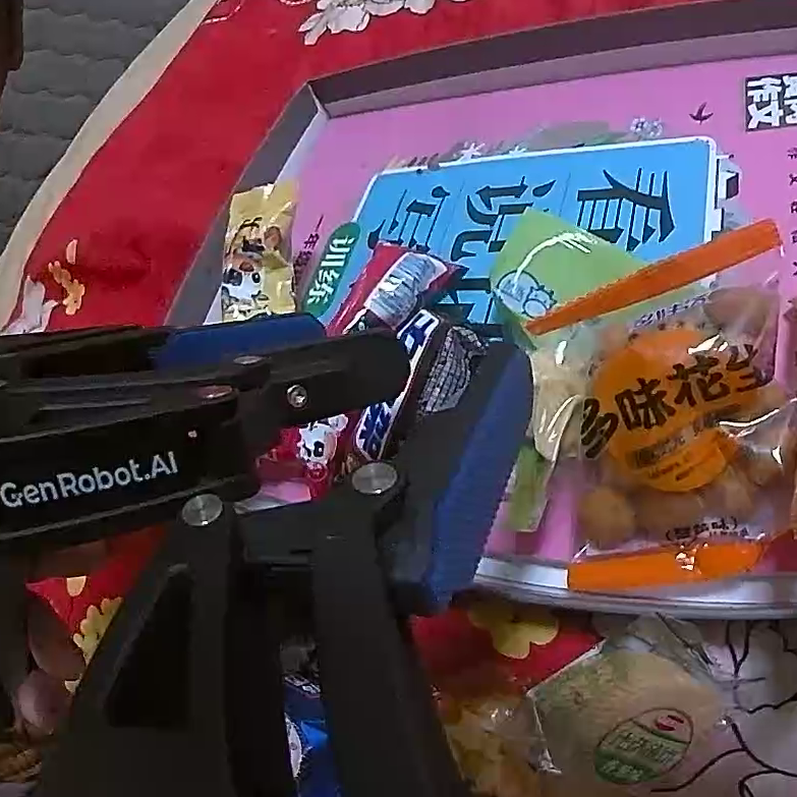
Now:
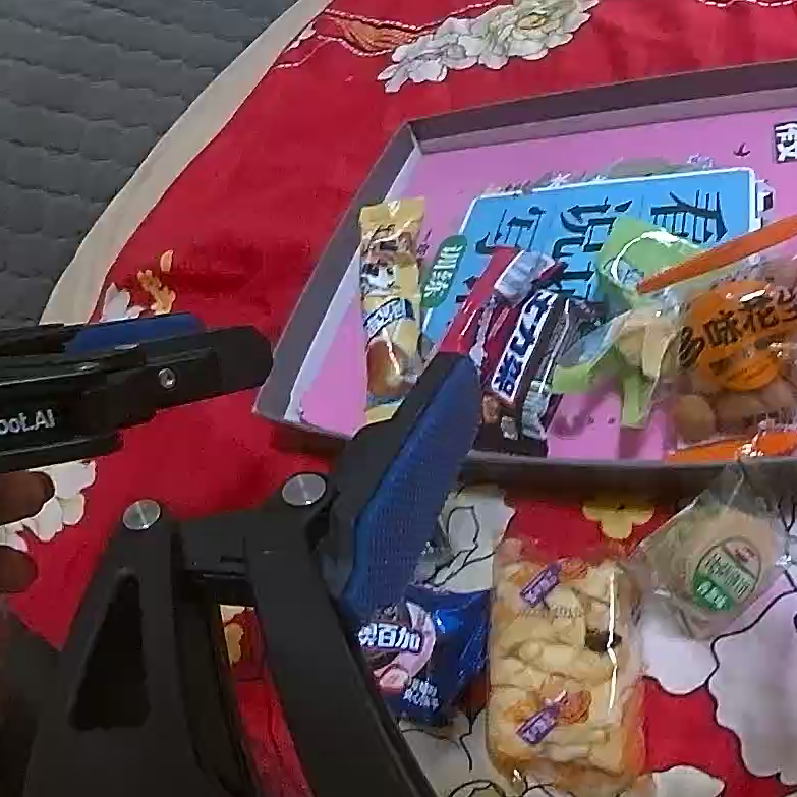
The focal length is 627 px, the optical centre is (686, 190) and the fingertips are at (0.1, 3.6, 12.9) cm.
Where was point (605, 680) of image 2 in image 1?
out of view
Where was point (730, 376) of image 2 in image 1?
[654, 472]
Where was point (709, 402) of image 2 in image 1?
[627, 500]
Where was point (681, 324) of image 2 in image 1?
[583, 391]
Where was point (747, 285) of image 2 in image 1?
[683, 336]
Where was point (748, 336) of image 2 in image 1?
[683, 413]
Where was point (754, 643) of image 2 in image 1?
out of view
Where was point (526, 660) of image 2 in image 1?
out of view
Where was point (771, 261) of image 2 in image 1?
[724, 291]
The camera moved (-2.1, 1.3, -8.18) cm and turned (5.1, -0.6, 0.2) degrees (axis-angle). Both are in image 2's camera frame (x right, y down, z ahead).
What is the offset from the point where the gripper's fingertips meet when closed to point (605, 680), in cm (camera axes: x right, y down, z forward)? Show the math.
In image 1: out of view, so can't triangulate
Depth by eye ≈ 14.6 cm
Right of the camera ≈ -2.5 cm
Down from the camera ≈ 14.9 cm
From the fingertips = (right, down, depth) - fingertips = (-2.5, 14.9, 14.6) - (0.1, 3.6, 12.9) = (-2.6, 11.3, 1.7) cm
If I closed now, would that point be between the fingertips? no
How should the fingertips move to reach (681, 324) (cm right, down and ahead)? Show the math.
In image 1: (583, 391)
Lens distortion: small
With the camera's turn undone = (583, 391) rotated by (-5.1, 0.6, -0.2) degrees = (587, 454)
Shift in y = 454 - 324 = 130 px
Pixels from centre = 454 - 190 = 264 px
Depth = (focal length · move down - pixels from centre · move ahead) / shift = (627 · 1.3 - 264 · (-8.18)) / 130 = (815.1 - (-2159.52)) / 130 = 2974.62 / 130 = 22.9 cm
Right of the camera = (x - centre x) · depth / focal length = (681 - 686) · 22.9 / 627 = -0.2 cm
Down from the camera = (y - centre y) · depth / focal length = (324 - 190) · 22.9 / 627 = 4.9 cm
From the fingertips = (right, down, depth) - fingertips = (-0.2, 4.9, 22.9) - (0.1, 3.6, 12.9) = (-0.3, 1.3, 10.0) cm
If I closed now, would that point be between the fingertips? no
